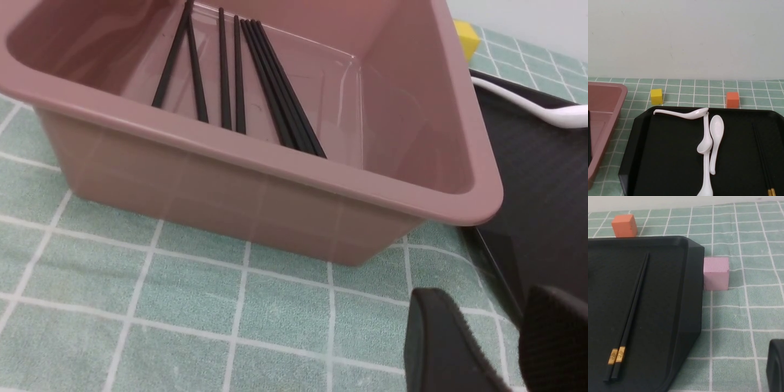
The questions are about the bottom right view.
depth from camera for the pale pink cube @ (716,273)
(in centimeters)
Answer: Roughly 33.1 centimeters from the viewpoint.
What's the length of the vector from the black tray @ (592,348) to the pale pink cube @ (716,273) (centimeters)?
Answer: Approximately 18.2 centimeters.
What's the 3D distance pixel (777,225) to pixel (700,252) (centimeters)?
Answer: They're about 19.0 centimeters apart.
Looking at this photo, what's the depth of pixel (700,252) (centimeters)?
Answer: 37.4 centimeters.
